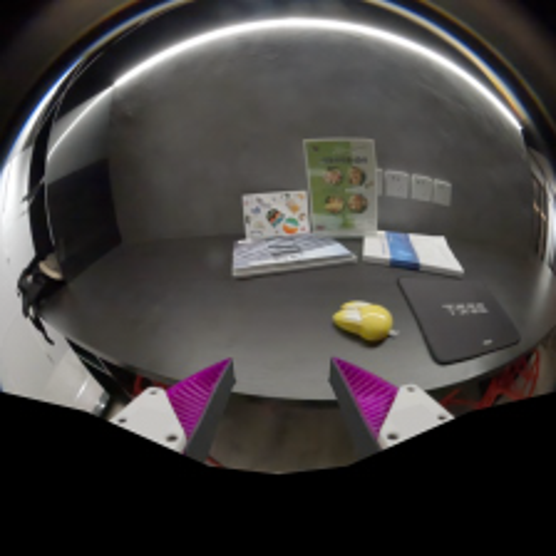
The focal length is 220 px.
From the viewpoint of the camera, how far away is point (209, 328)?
347mm

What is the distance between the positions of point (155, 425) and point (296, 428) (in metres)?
1.241

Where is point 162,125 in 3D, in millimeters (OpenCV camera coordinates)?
(-456, -599, 596)

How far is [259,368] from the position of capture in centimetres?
27.3

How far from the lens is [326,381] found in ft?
0.814

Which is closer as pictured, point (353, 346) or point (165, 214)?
point (353, 346)

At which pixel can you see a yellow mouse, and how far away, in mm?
(366, 321), 297 mm

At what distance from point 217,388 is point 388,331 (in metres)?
0.270

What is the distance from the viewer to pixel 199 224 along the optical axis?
0.787 m

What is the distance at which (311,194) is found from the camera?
2.039 feet

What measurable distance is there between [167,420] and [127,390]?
106.3 centimetres

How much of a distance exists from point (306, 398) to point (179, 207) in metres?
0.797

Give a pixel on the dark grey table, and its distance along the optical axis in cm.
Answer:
(212, 311), 38.8 cm

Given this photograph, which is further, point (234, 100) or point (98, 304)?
point (234, 100)

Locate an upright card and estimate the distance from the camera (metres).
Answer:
[341,179], 0.583 metres

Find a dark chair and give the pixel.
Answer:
(43, 286)

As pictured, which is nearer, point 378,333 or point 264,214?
point 378,333

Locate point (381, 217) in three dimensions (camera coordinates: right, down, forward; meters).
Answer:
(0.362, -0.212, 0.686)

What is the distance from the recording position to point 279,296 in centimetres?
42.2

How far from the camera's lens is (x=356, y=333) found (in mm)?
317

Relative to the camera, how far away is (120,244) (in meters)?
0.858
